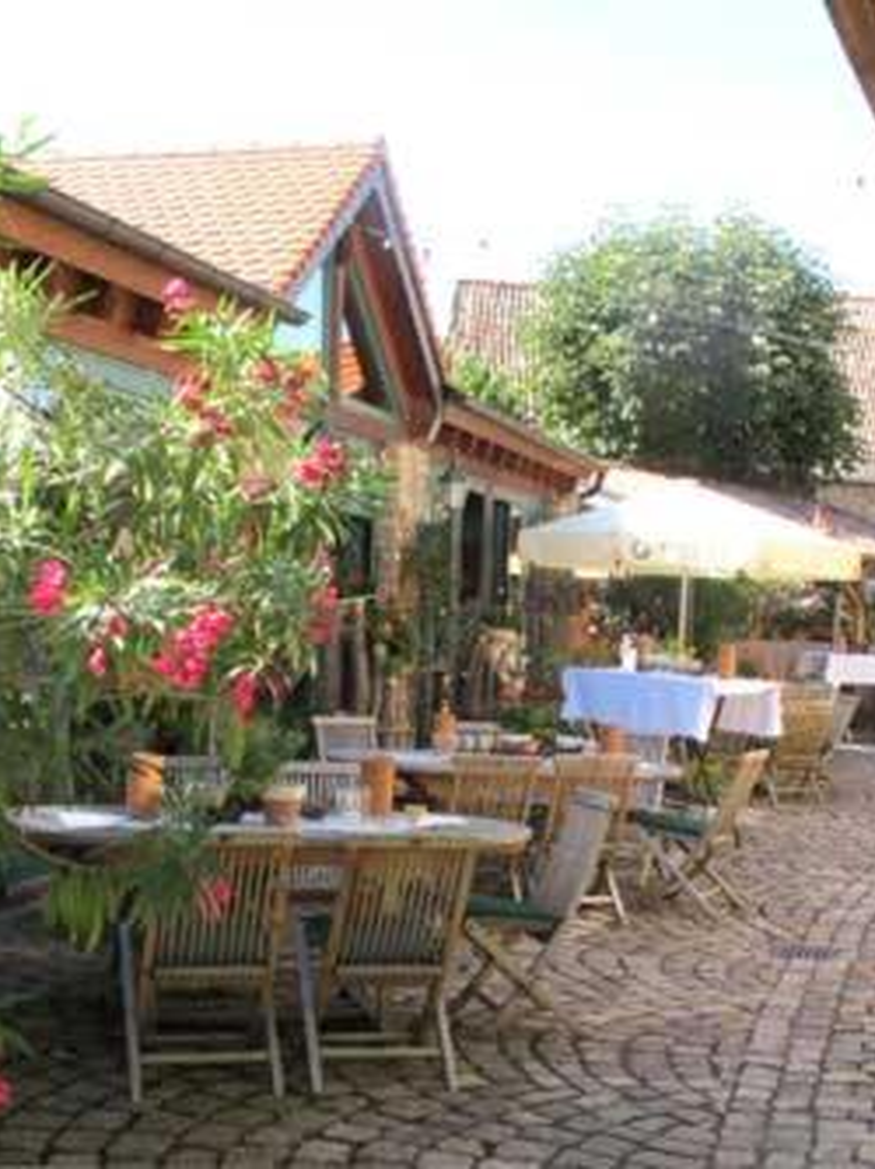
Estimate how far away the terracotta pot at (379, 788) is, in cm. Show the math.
Endpoints: (379, 753), (379, 816)
Physical size ≈ 21.9 cm
Size in pixels = 816 − 753 = 63 px
Focal length ≈ 1870 px
Distance from the camera = focal length × physical size / size in pixels = 1870 × 21.9 / 63 = 650.0 cm
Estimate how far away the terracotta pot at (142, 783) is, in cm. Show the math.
Endpoints: (148, 752), (142, 815)
Physical size ≈ 20.0 cm
Size in pixels = √((148 − 142)² + (815 − 752)²) = 63 px
Distance from the camera = focal length × physical size / size in pixels = 1870 × 20.0 / 63 = 593.7 cm
